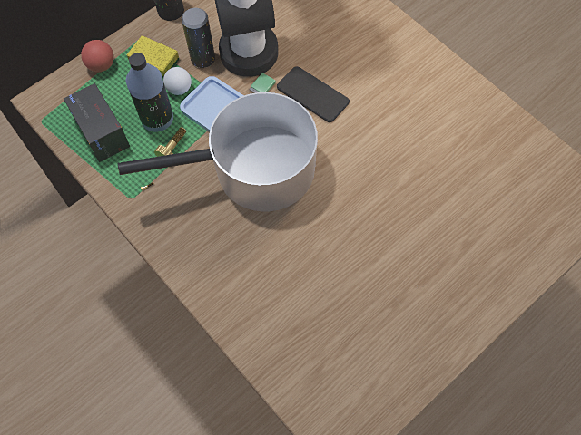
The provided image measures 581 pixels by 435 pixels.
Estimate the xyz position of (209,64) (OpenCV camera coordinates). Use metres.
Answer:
(-0.173, -0.326, 1.479)

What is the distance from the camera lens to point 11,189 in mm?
2371

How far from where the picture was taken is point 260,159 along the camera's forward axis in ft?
4.537

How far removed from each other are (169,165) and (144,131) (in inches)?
8.16

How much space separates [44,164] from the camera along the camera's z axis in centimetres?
209.3

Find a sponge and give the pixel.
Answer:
(155,53)

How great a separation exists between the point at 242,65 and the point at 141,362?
106.9cm

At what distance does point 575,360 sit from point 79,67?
162.6 centimetres

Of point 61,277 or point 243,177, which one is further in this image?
point 61,277

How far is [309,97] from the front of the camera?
1.440 m

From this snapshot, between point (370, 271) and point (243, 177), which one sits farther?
point (243, 177)

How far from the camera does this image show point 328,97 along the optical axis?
1.439 metres

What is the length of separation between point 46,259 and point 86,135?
1052 millimetres

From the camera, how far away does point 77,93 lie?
4.510 ft

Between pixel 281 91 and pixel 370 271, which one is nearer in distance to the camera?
pixel 370 271

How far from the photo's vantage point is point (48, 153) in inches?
81.44

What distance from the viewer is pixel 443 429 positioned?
79.17 inches

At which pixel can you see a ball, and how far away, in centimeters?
(177, 81), 141.0 centimeters

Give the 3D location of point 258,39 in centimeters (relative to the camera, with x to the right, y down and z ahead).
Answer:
(-6.6, -36.4, 141.5)
